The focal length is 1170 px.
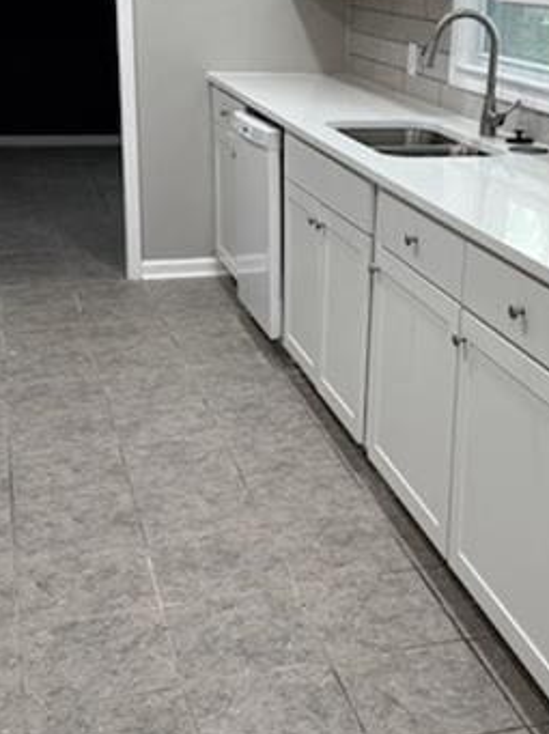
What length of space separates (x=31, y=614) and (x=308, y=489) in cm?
87

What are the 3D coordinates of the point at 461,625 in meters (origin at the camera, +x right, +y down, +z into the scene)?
(0.42, 0.57, 2.63)

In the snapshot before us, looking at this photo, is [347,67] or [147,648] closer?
[147,648]

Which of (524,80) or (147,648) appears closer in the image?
(147,648)

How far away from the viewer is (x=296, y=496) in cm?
324

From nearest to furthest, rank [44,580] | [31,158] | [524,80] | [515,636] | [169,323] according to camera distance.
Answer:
1. [515,636]
2. [44,580]
3. [524,80]
4. [169,323]
5. [31,158]

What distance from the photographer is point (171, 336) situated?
4.57m

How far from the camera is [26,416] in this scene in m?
3.82

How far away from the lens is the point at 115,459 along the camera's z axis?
3500 millimetres

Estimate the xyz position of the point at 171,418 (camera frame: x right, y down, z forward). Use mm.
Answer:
(-324, 160, 3783)

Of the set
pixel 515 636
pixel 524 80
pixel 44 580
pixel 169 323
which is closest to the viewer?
pixel 515 636

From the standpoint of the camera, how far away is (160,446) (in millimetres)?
3579

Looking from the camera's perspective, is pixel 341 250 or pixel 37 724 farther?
pixel 341 250

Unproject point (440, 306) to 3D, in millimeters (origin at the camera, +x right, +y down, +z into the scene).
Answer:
(370, -135, 2584)

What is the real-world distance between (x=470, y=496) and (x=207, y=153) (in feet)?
10.1

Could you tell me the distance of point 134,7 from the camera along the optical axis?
4.98 meters

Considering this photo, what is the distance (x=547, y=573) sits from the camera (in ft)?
7.06

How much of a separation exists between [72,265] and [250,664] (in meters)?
3.39

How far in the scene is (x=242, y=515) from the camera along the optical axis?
10.3ft

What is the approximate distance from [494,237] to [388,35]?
263 centimetres

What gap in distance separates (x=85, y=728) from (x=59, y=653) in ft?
0.91

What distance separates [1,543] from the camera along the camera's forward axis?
304 cm

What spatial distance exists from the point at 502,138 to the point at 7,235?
345 cm
